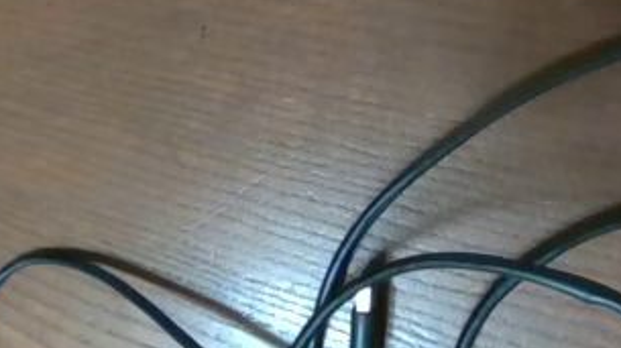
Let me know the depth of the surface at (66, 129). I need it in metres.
0.246 metres
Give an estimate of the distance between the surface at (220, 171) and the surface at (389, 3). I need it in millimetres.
77 millimetres
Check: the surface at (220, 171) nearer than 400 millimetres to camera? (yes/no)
yes
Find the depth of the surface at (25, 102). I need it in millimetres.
250 millimetres
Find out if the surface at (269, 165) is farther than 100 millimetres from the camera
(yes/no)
yes
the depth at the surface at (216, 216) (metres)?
0.232 metres
